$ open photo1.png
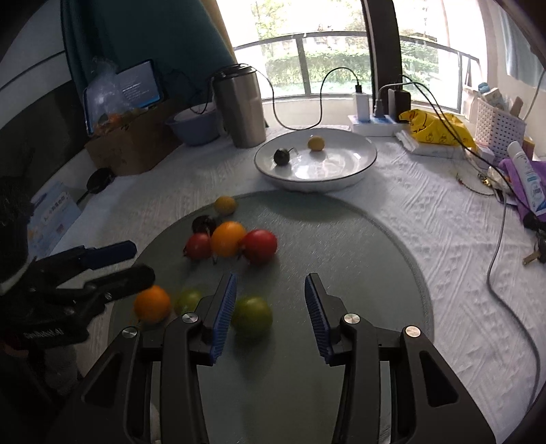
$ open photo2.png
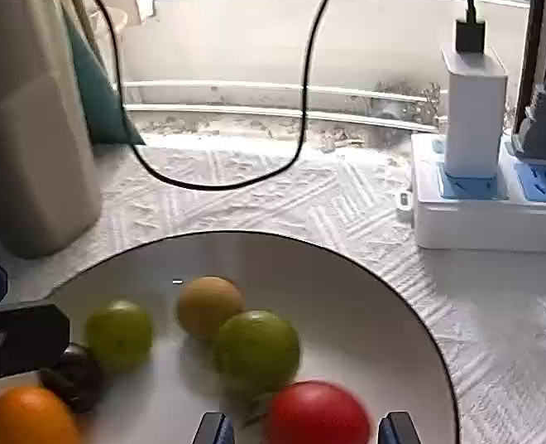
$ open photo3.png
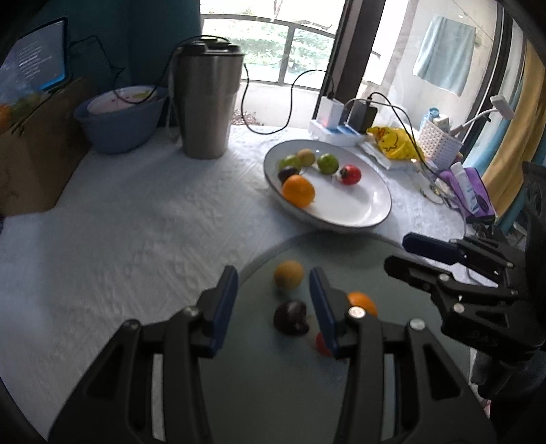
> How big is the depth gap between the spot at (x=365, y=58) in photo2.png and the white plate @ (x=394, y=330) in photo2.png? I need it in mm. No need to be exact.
Roughly 1541 millimetres farther from the camera.
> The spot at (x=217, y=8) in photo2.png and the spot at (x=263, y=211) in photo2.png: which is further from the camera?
The spot at (x=217, y=8) in photo2.png is further.
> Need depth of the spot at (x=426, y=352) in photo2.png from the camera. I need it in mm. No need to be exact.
Roughly 160 millimetres from the viewpoint.
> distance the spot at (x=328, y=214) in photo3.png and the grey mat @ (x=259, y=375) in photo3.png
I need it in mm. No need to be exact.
Just about 185 millimetres.
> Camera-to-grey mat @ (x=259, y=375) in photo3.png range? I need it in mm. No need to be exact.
Around 122 millimetres.
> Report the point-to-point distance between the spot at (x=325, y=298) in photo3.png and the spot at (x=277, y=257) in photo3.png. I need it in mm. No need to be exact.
Roughly 108 millimetres in a straight line.
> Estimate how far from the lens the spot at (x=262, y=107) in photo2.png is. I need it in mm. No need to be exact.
1891 millimetres or so.
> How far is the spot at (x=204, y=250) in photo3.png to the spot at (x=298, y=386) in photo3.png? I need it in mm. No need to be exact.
Best guess: 143 millimetres.
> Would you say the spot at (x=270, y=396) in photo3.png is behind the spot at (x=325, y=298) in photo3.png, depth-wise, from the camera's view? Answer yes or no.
yes
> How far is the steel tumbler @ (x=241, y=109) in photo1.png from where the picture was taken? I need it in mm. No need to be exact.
Approximately 345 millimetres.
